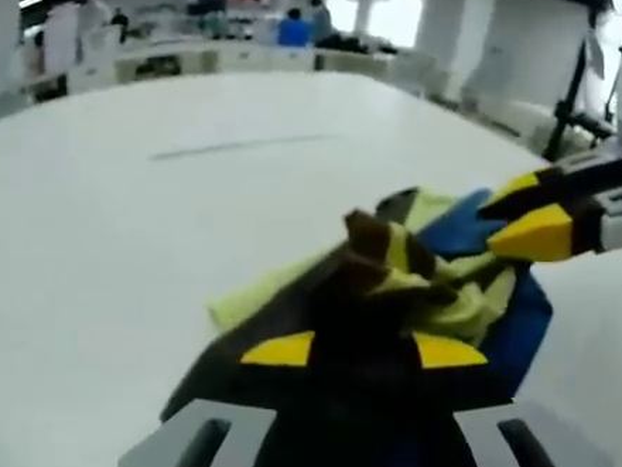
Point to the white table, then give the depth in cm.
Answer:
(109,246), 20.8 cm

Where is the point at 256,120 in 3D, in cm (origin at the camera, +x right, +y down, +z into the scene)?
(-9.3, -18.0, 46.1)

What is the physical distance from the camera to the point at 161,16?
4.241 m

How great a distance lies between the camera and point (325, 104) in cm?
59.5

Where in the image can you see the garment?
(385,265)

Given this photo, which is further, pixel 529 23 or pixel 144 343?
pixel 529 23

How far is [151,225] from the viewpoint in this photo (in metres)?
0.236

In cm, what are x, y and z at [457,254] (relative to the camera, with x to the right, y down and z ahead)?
(8.6, 1.3, 16.4)

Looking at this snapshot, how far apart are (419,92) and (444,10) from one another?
7.496ft

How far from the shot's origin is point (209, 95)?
23.11 inches

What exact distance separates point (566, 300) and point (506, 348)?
0.103 meters

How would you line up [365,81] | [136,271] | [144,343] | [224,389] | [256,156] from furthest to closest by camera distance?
[365,81] > [256,156] > [136,271] > [144,343] > [224,389]

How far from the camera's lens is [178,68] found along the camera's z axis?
3.757 m

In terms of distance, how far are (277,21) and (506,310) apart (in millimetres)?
2762

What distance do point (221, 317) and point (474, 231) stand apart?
0.167 metres

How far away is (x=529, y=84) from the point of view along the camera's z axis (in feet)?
10.478

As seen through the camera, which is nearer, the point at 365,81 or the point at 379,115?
the point at 379,115

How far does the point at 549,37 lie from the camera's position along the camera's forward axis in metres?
2.649

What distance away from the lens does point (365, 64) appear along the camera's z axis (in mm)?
2444
